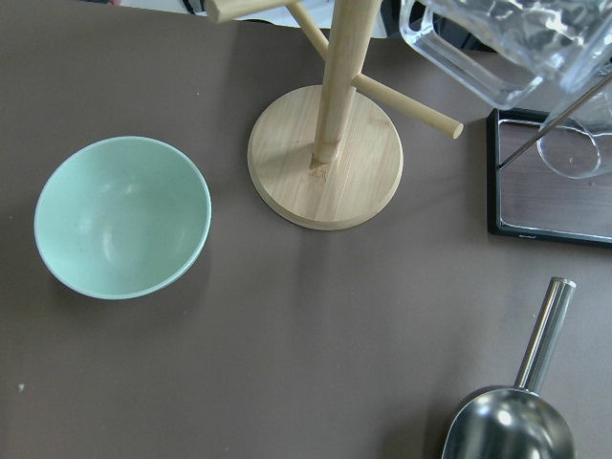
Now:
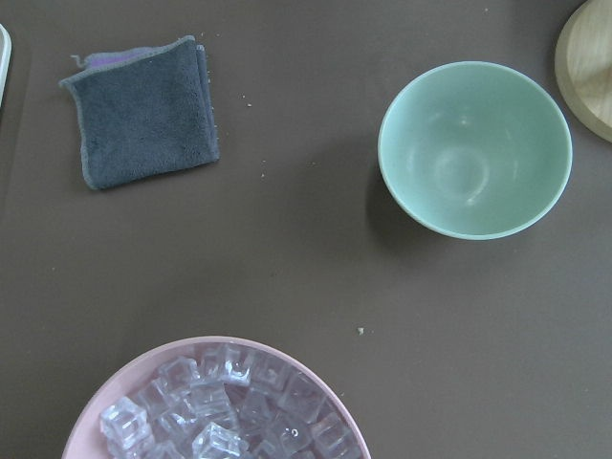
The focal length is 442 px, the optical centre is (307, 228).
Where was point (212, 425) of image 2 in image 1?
out of view
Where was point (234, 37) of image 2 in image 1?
out of view
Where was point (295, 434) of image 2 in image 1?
out of view
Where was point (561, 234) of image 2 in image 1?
[229, 298]
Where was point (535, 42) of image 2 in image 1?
[236, 126]
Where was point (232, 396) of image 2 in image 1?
out of view
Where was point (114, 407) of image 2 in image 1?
out of view
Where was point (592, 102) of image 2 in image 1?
[267, 182]
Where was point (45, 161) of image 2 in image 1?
out of view
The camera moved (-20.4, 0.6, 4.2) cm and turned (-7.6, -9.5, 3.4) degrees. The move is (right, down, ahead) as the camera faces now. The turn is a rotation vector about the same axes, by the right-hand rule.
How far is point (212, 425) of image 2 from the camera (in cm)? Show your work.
Match in image 1: out of view, so can't triangulate
Depth ≈ 30.2 cm
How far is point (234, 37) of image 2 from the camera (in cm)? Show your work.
Match in image 1: out of view, so can't triangulate
Depth ≈ 41.5 cm
